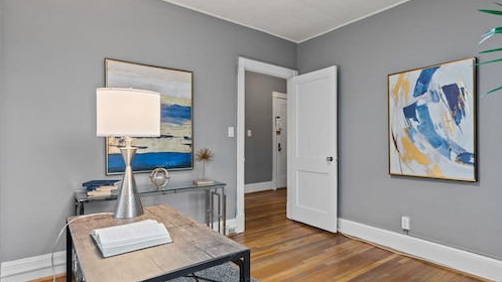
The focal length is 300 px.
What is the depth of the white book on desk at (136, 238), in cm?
131.9
